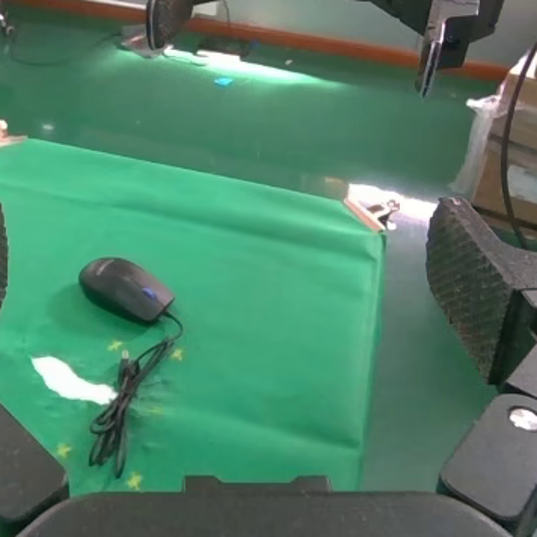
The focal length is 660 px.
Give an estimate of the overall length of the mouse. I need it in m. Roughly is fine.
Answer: 0.10 metres
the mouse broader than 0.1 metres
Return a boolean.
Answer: false
